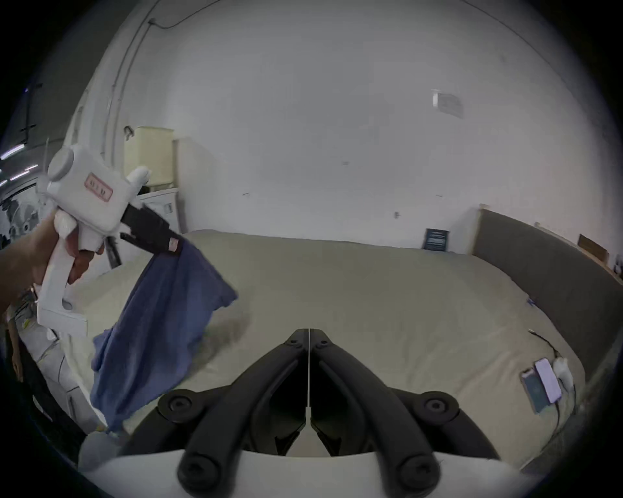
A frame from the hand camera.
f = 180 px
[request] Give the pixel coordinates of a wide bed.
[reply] x=336, y=286
